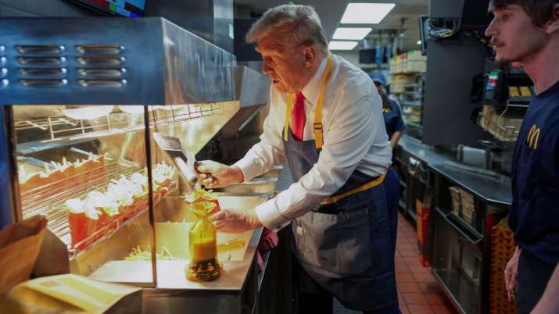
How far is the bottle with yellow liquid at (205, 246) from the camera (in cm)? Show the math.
Endpoints: (203, 201), (203, 281)
Actual span ~ 22.9 cm
Span in the image = 281 - 201 = 80 px
Focal length ~ 410 px
Distance = focal length * actual span / span in the image = 410 * 22.9 / 80 = 117.4 cm
